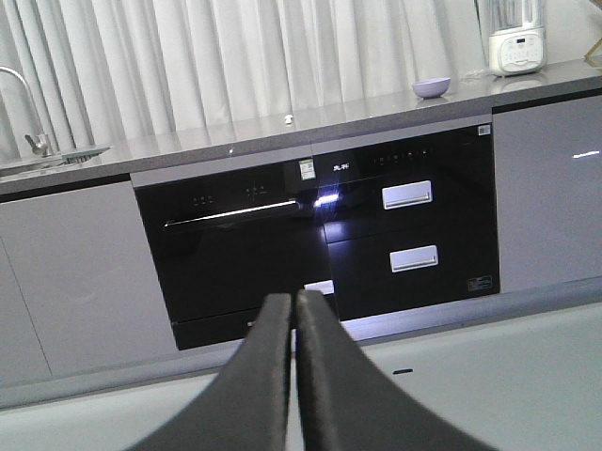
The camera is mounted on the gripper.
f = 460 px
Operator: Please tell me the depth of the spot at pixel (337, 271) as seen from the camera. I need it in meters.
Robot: 1.614 meters
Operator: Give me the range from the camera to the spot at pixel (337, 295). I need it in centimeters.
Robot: 164.2 centimeters
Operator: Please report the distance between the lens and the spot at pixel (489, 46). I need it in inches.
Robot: 73.9 inches
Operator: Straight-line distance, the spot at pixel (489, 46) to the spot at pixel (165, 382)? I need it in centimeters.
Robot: 180.1 centimeters
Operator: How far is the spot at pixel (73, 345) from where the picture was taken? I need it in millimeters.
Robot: 1635 millimeters
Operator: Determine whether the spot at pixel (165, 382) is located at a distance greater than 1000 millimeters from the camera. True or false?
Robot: true
